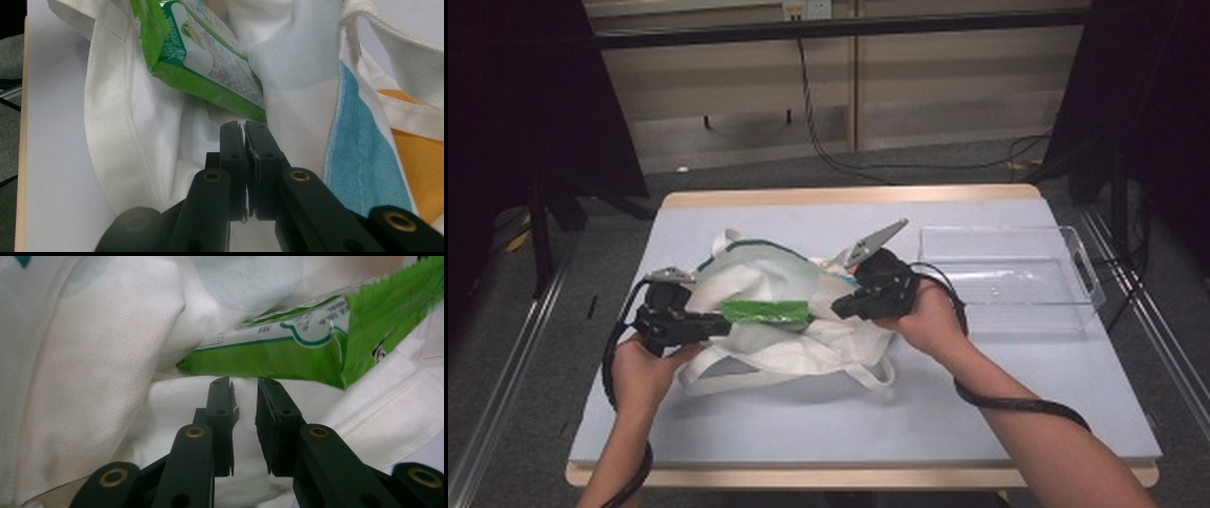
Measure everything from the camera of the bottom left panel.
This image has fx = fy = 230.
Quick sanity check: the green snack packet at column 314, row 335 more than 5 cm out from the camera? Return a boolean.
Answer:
true
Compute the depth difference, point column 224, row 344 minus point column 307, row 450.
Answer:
My estimate is 4.5 cm.
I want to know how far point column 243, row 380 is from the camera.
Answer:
The camera is 10.5 cm from point column 243, row 380.
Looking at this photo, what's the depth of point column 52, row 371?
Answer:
That's 8.7 cm.
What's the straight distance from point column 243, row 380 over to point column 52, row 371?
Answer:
Estimated: 7.7 cm.
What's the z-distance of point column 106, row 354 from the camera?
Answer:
Roughly 8.6 cm.
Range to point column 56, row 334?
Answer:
8.8 cm.
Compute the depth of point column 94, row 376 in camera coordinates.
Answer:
Roughly 8.5 cm.
